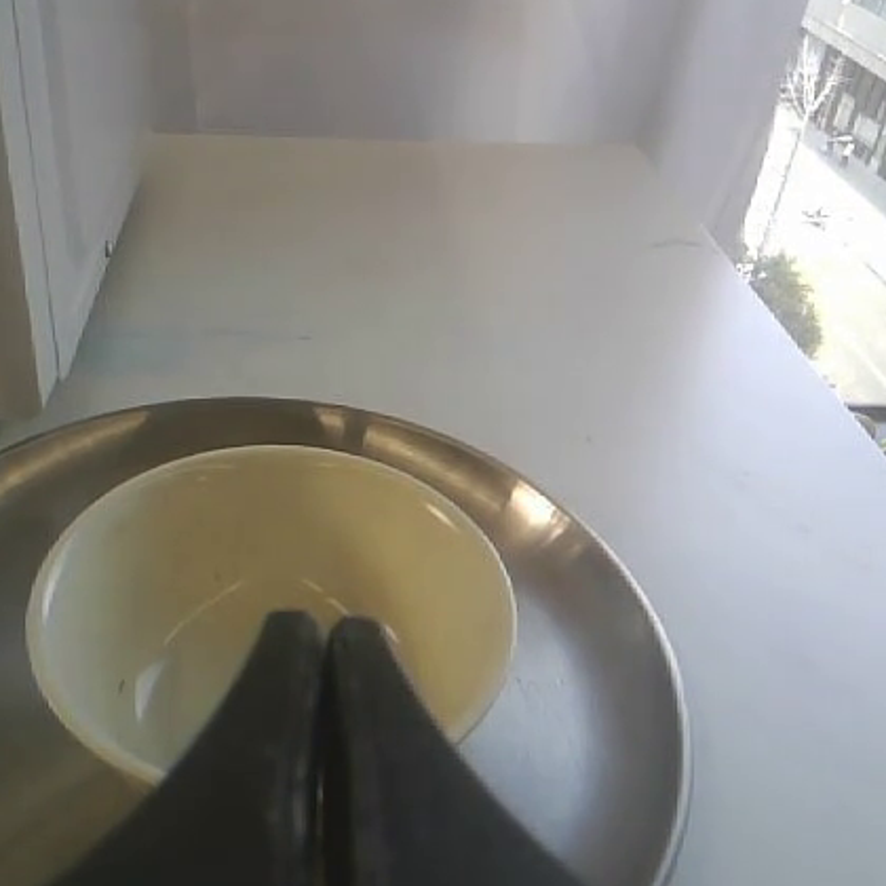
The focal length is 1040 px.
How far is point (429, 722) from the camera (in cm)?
9.3
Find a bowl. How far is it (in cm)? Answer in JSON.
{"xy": [205, 589], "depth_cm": 32.6}
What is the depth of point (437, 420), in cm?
43.7
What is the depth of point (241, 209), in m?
0.619
